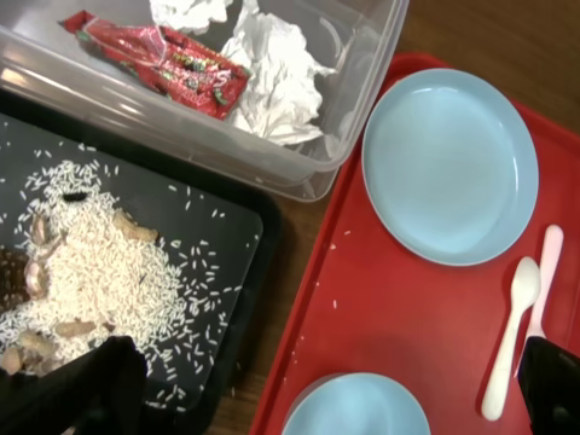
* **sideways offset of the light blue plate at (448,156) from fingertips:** right: 4.4 inches
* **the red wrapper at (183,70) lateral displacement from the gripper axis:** left: 4.6 inches
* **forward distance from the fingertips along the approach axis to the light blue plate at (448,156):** 11.7 inches
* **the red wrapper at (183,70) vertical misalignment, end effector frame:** up: 1.7 inches
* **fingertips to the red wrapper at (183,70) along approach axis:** 9.9 inches
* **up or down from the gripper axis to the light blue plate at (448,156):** down
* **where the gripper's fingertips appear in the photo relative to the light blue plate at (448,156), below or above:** below
